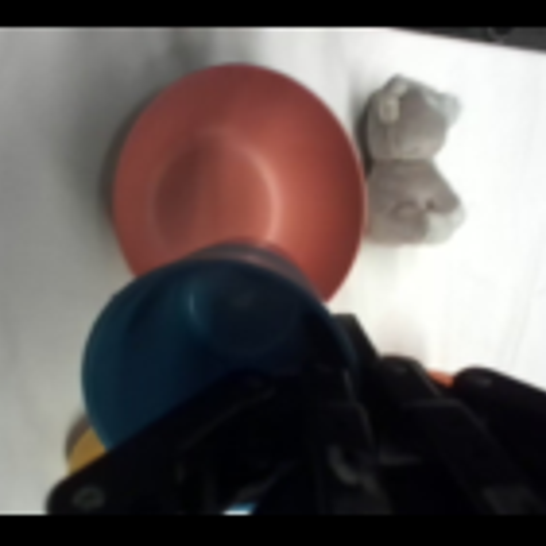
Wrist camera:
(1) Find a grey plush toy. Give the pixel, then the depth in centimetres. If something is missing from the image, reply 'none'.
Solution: <408, 168>, 37 cm
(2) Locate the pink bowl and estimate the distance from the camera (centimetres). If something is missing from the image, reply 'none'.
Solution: <238, 187>, 35 cm
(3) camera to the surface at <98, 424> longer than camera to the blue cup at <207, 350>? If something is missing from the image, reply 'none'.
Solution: no
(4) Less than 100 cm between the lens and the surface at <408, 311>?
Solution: yes
